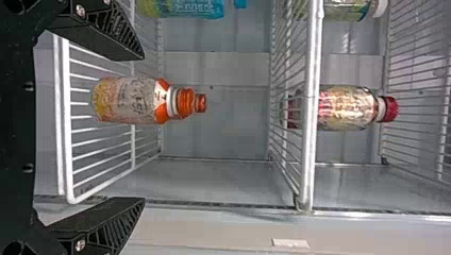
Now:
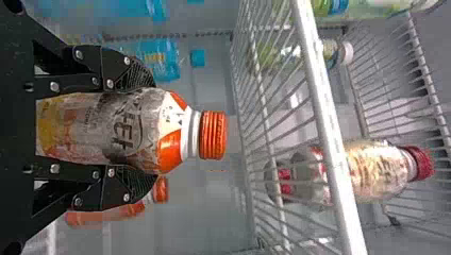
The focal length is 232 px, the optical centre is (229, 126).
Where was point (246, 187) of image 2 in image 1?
[267, 114]
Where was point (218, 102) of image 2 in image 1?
[256, 38]
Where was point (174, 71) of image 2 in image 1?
[220, 11]
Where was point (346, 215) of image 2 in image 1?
[307, 125]
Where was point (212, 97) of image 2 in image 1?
[250, 34]
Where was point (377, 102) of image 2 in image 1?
[404, 56]
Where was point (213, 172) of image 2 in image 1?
[242, 99]
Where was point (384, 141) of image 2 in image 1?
[364, 89]
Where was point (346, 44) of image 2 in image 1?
out of view
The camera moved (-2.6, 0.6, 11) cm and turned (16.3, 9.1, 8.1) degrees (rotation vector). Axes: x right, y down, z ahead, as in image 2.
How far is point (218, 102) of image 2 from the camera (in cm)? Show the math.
Same point in image 1: (256, 38)
Lens distortion: small
With the camera's turn undone = (256, 38) rotated by (-16.3, -9.1, -8.1) degrees = (211, 108)
Shift in x = 211 - 218 = -7 px, too small to triangulate
Depth by eye ≈ 53.0 cm
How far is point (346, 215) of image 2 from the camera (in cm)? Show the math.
Same point in image 1: (307, 125)
Lens distortion: small
With the camera's turn undone = (307, 125) rotated by (-16.3, -9.1, -8.1) degrees = (273, 183)
Shift in x = 273 - 346 = -73 px
Pixels from centre = 273 - 229 = 44 px
Depth = (focal length * move right - pixels from centre * move ahead) / shift = (232 * (-2.6) - 44 * 11) / (-73) = (-603.2 - 484) / (-73) = -1087.2 / (-73) = 14.9 cm
